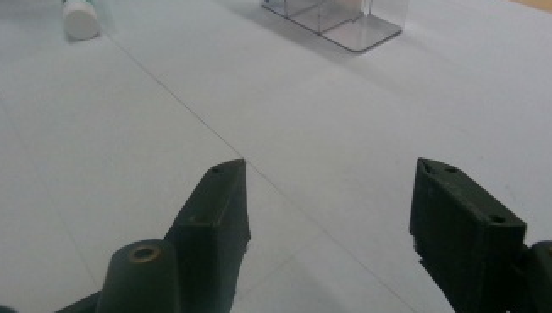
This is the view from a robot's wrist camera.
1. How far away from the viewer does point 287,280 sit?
15.6 centimetres.
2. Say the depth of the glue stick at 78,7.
31.1 centimetres.
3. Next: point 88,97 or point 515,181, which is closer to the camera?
Point 515,181.
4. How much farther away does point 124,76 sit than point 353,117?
4.9 centimetres.
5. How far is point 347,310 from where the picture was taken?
14.5 centimetres.
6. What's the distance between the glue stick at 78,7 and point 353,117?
24.4 centimetres.
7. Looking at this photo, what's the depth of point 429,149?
20.4 centimetres.
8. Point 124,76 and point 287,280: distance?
20.1 centimetres.
